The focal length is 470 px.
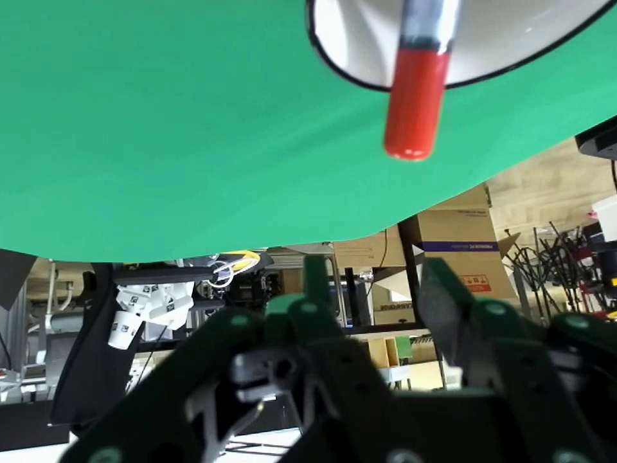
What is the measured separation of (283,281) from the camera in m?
4.335

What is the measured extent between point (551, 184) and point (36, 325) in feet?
11.768

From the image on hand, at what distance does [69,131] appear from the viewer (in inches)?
12.29

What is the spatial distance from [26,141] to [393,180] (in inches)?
12.57

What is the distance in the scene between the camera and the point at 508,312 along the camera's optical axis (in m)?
0.128

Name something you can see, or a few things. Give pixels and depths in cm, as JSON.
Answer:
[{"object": "marker", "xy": [416, 106], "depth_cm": 15.0}, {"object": "mug", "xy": [509, 38], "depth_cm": 15.7}]

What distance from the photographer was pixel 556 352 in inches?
4.70

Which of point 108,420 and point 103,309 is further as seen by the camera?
point 103,309

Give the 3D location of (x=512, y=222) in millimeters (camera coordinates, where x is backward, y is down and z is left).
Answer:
(-3615, -65, -1532)

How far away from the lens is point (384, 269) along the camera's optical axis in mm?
2827

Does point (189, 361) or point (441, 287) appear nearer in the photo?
point (189, 361)

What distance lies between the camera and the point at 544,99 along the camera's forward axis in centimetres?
35.8

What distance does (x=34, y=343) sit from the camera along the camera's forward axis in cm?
327.6

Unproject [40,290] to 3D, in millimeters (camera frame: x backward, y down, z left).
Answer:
(-3429, 438, 1990)

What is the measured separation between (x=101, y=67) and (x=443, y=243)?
2.520m

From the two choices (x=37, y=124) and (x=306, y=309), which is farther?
(x=37, y=124)

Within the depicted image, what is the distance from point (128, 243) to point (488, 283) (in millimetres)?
2436

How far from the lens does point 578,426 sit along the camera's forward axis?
7.8 centimetres
